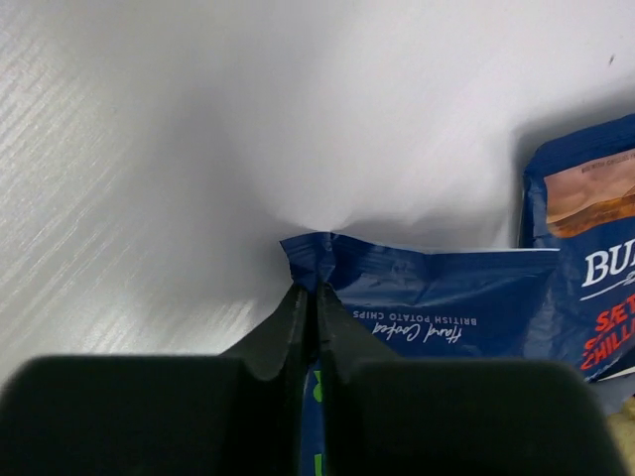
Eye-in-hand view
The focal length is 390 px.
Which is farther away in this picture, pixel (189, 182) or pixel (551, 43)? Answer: pixel (551, 43)
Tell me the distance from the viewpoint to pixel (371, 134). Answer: 0.141 m
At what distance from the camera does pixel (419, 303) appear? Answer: 0.159 m
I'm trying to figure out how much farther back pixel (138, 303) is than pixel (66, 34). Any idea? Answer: 0.032 m
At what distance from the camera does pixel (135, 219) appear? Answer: 0.116 m
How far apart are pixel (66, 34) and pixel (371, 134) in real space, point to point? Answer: 0.094 m
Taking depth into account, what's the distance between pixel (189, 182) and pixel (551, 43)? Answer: 0.161 m
